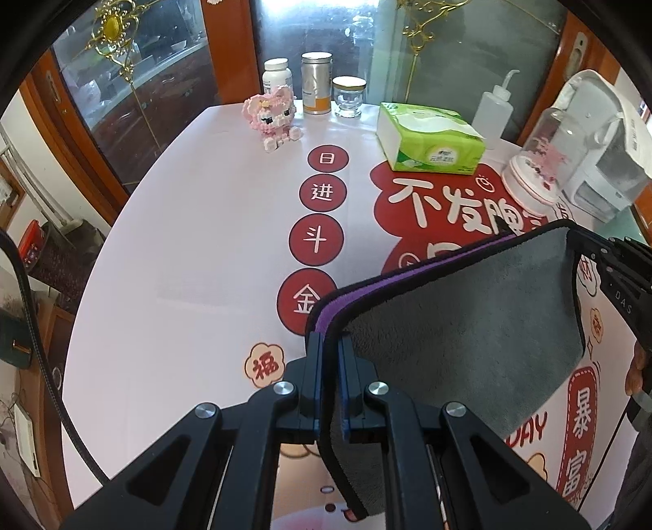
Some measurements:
Operator: How far is it from the spot at [394, 352] over to the spot at [182, 190], in inches?
Robot: 12.9
Operator: Tell me the distance between the camera and the spot at [182, 190]. Measure in inches.
Robot: 11.5
Operator: If I drew a straight line from the spot at [387, 255] to the spot at [212, 452], how long would it be, in inches?
Robot: 8.9
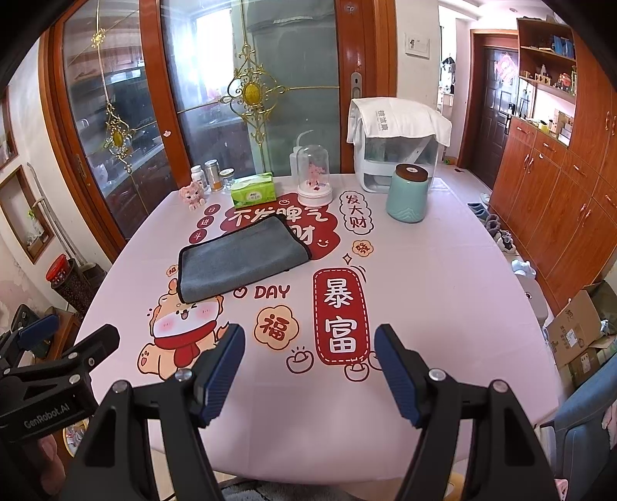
Operator: How far is it from the spot at [144, 128] over to the spot at [295, 98], in inches?
Robot: 26.0
Operator: Tell me the distance between the camera and the spot at [484, 332]. Measure in inches.
Robot: 14.0
Operator: If I drew a straight line from the spot at [476, 104] to the spot at [484, 332], how long would it be, in inches?
Robot: 130.1
